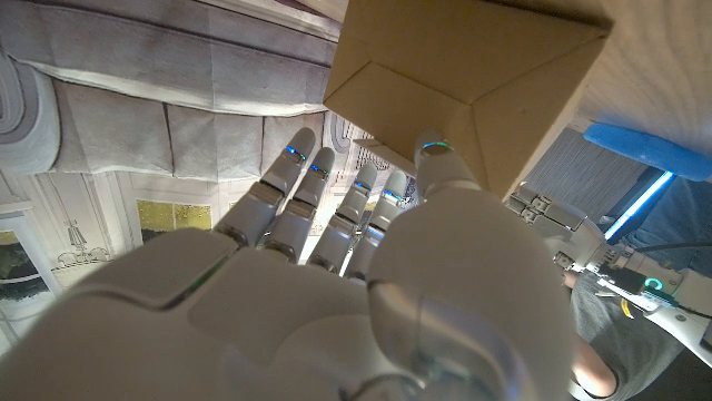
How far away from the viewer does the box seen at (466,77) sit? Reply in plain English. From the lens, the box seen at (466,77) is about 0.130 meters away.
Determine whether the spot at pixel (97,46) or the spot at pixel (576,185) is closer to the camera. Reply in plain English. In the depth comparison of the spot at pixel (97,46) and the spot at pixel (576,185), the closer one is the spot at pixel (97,46).
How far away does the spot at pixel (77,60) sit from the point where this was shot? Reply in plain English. The spot at pixel (77,60) is at a depth of 0.406 meters.
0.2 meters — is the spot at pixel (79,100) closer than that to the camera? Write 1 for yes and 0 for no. 0
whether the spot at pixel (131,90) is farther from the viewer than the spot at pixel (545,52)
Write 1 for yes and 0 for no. 1
